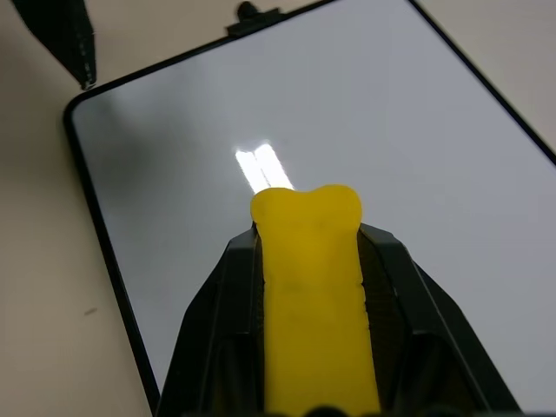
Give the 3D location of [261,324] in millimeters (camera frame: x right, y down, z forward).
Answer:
(-2, 24, 71)

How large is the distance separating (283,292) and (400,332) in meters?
0.029

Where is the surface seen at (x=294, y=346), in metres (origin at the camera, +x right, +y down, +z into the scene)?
(0.005, 0.031, 0.076)

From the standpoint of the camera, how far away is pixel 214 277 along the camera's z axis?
7.5 cm

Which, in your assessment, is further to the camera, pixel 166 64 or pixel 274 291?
pixel 166 64

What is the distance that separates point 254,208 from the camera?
98 mm

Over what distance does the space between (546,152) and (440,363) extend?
0.174 metres

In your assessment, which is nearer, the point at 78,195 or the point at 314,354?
the point at 314,354

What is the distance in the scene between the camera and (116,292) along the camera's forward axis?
14.8cm

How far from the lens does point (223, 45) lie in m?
0.193

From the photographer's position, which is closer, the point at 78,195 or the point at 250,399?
the point at 250,399

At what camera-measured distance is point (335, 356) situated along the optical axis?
0.075 m

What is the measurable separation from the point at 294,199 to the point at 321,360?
0.143ft

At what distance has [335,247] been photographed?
0.090m

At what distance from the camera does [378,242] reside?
0.266ft

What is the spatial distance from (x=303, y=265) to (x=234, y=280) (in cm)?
2.2

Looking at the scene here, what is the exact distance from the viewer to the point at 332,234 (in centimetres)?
9.3
